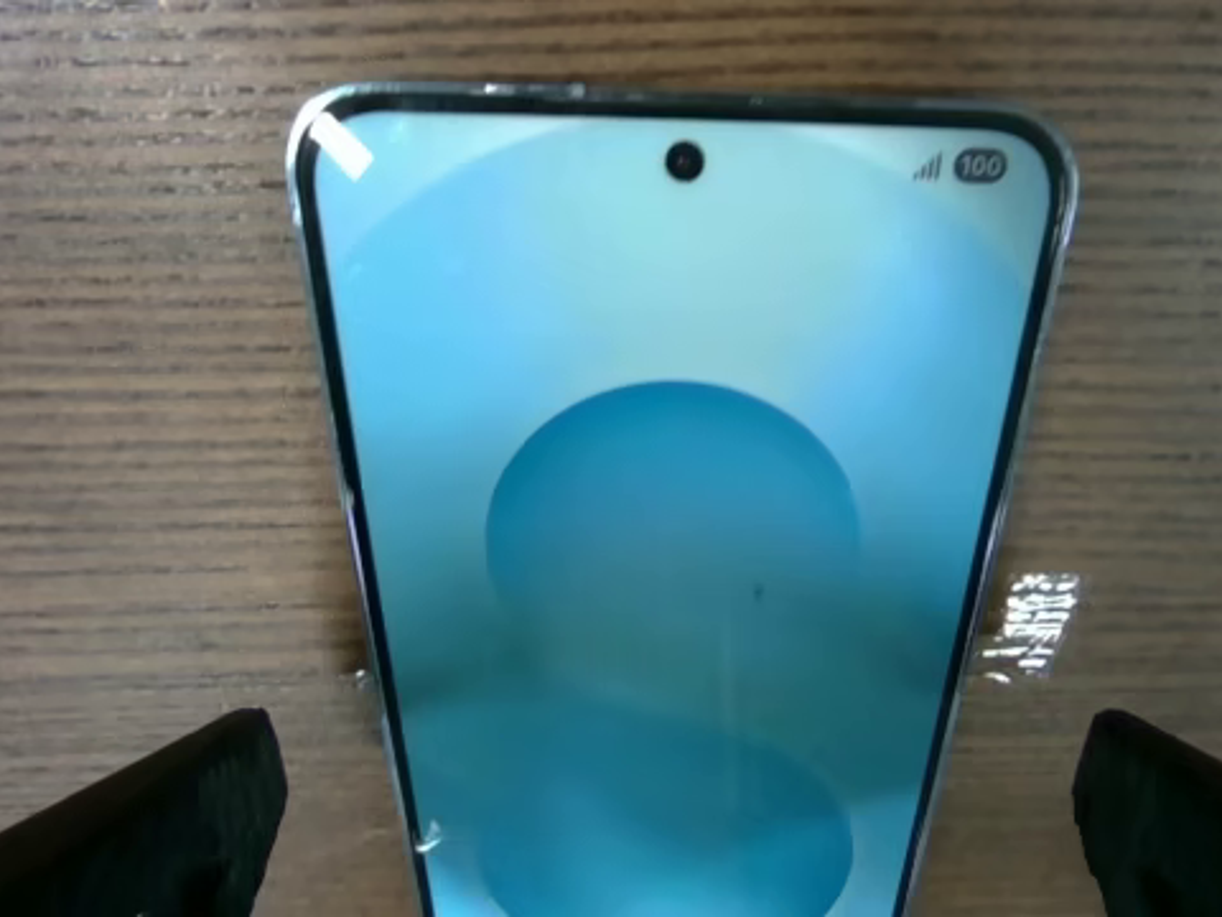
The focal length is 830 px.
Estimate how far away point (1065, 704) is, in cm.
11.4
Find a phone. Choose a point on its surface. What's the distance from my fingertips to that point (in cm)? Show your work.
Where the fingertips would meet: at (680, 753), depth ≈ 9.5 cm
Phone: at (683, 301), depth ≈ 7.8 cm
Ahead = object depth − fingertip depth = 7.8 − 9.5 = -1.7 cm
Right of the fingertips ≈ 0.0 cm
Down from the fingertips ≈ -4.9 cm
Total distance = √(ahead² + right² + down²) = √((-1.7)² + 0.0² + (-4.9)²) = 5.2 cm
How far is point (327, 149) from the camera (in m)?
0.07
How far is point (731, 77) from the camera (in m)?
0.08
